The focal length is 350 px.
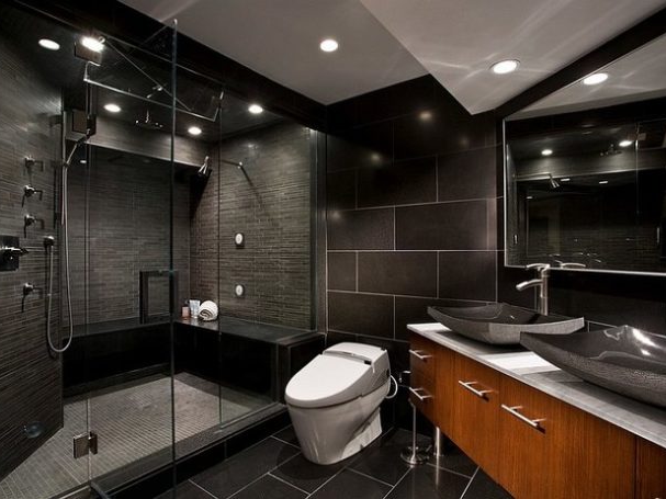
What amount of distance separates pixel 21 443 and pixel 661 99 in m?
3.47

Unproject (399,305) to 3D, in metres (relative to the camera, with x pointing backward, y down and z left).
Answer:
(-2.58, 0.41, -0.49)

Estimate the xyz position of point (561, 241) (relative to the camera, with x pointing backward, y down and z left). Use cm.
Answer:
(-186, -4, -119)

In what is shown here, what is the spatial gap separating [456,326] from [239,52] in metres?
2.02

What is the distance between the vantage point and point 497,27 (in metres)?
1.41

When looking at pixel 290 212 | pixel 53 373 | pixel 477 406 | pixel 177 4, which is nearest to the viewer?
pixel 477 406

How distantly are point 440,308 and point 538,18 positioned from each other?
1.43m

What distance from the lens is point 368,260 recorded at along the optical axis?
275cm

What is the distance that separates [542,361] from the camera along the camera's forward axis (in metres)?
1.35

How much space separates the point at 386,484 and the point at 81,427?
172 cm

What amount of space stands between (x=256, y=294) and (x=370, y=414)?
161cm

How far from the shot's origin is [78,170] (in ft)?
6.89

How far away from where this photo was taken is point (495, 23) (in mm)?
1384

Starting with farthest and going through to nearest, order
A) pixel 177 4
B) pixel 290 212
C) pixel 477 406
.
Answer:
pixel 290 212 → pixel 177 4 → pixel 477 406

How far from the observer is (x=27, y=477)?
1773 mm

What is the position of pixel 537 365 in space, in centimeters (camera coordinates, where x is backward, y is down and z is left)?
(-130, 42, -74)

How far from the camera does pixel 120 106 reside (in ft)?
6.36

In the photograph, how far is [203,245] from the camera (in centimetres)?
300

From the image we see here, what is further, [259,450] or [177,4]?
[259,450]

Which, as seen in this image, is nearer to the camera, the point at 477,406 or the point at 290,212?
the point at 477,406

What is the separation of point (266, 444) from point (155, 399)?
84 centimetres

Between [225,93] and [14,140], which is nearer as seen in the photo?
[14,140]

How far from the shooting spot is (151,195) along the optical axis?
200 centimetres
